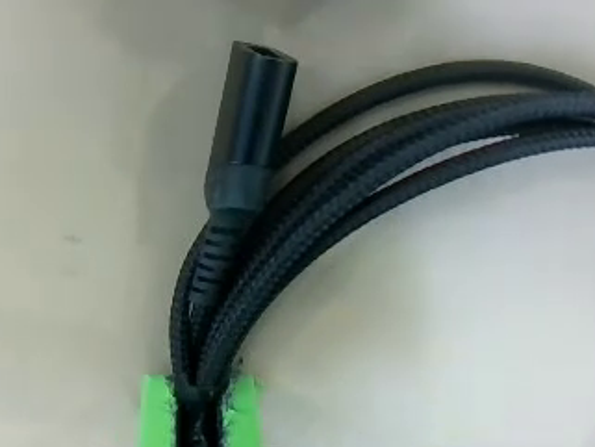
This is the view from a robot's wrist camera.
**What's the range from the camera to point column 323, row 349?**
15.9 cm

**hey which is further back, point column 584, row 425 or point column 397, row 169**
point column 584, row 425

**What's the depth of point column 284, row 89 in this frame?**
12.3 cm

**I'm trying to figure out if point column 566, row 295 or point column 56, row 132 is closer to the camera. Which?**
point column 56, row 132

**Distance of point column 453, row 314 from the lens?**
16.0 cm

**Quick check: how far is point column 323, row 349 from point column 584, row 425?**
8.4 cm

